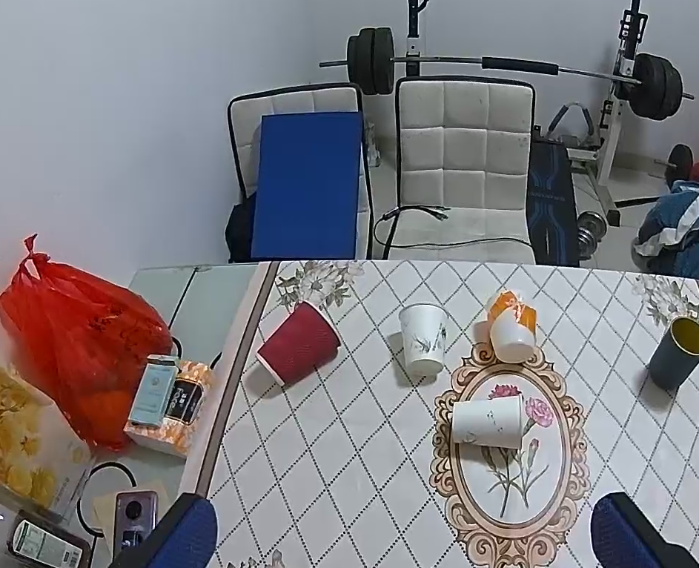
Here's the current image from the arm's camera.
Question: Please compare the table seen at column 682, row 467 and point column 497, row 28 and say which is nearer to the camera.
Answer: The table seen at column 682, row 467.

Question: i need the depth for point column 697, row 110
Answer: 1.8 m.

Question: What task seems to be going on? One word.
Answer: Tidying

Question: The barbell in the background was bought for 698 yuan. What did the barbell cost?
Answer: 698 yuan

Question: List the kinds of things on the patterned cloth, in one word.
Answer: Cups

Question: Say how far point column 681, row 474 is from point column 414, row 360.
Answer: 0.4 m.

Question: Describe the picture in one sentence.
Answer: Several paper cups stand or lie on a patterned tablecloth, with a red plastic bag to the left and chairs and a barbell behind.

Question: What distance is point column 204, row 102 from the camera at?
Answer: 1.1 m.

